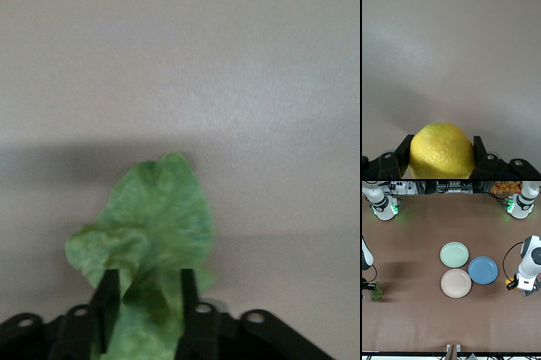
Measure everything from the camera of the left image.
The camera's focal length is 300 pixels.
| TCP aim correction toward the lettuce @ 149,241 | left 0 cm / up 2 cm |
